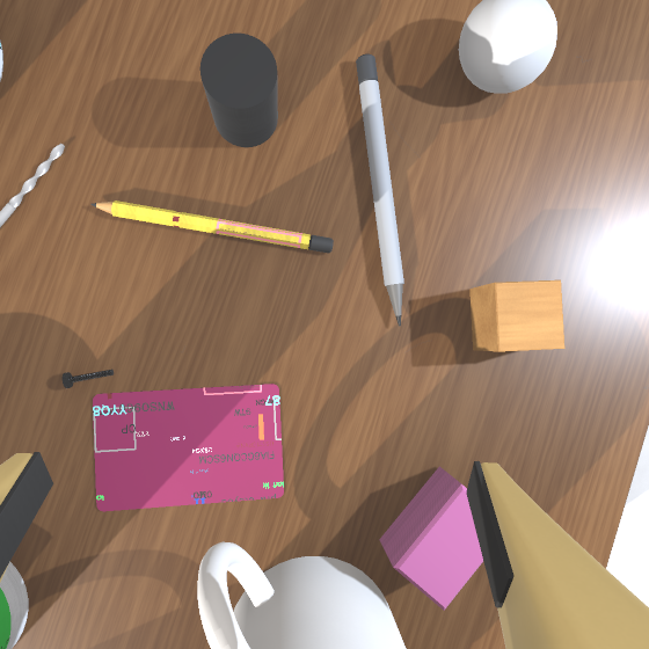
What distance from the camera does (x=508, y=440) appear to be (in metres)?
0.253

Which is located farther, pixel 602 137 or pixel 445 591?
pixel 602 137

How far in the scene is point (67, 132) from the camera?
23.8 cm

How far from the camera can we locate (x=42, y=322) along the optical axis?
0.235m

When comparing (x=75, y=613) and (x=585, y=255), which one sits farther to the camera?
(x=585, y=255)

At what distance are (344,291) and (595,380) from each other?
135 millimetres

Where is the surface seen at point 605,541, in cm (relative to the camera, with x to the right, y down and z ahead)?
(14.1, 10.9, 25.5)

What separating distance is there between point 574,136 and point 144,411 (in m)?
0.253

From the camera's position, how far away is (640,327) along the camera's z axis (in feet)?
0.854

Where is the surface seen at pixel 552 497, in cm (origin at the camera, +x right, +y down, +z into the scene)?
(11.3, 8.6, 25.4)

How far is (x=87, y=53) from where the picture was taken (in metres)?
0.240

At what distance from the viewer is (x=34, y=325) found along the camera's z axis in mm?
235

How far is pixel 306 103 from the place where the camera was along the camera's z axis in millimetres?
249

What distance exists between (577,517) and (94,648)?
239 millimetres

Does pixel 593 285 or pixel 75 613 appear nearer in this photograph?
pixel 75 613

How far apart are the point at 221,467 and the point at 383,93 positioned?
0.198m

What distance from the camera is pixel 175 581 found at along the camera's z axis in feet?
0.777
